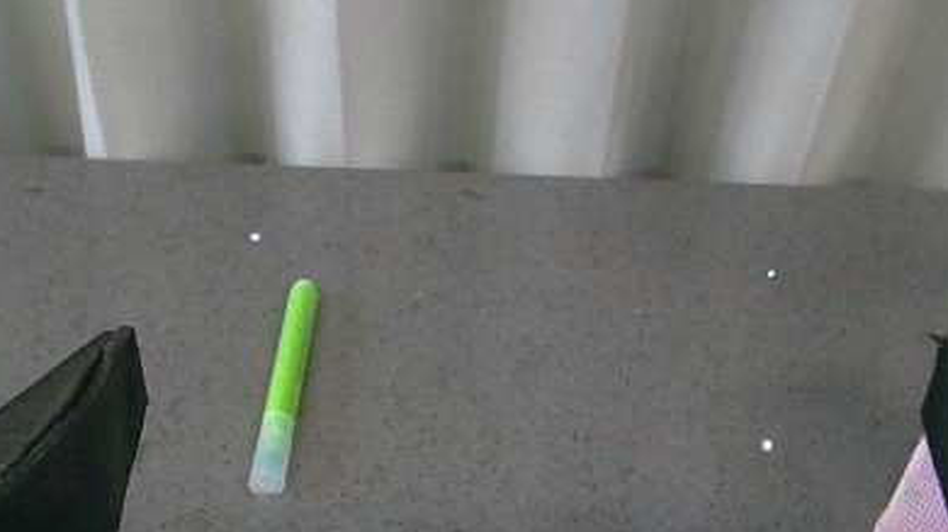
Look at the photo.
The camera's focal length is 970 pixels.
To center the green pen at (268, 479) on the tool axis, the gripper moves 0.083 m to the left and 0.267 m down.
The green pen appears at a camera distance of 0.431 m.
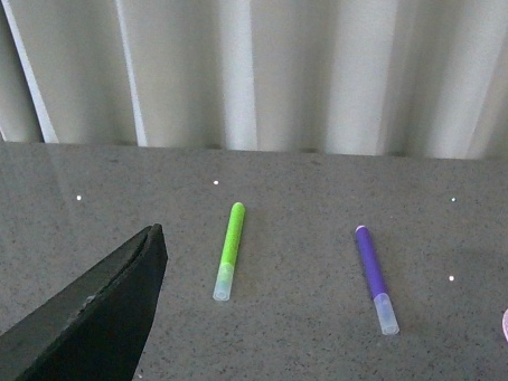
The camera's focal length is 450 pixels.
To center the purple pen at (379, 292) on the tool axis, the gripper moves 0.069 m to the right and 0.267 m down.
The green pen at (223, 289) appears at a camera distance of 0.432 m.
